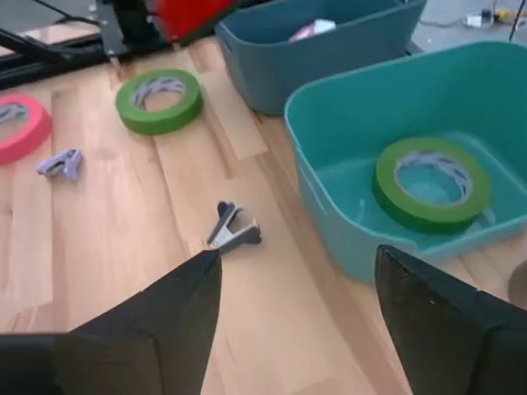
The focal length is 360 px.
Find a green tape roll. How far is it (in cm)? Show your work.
Position in the image: (147, 122)
Edges: (118, 112), (200, 91)
Size in pixels = sqrt((200 - 118)^2 + (112 - 91)^2) = 85 px
Physical size ≈ 11.6 cm
Depth = focal length * physical size / size in pixels = 360 * 11.6 / 85 = 49.1 cm
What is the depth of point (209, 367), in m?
0.308
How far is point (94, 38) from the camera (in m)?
0.619
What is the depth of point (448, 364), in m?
0.070
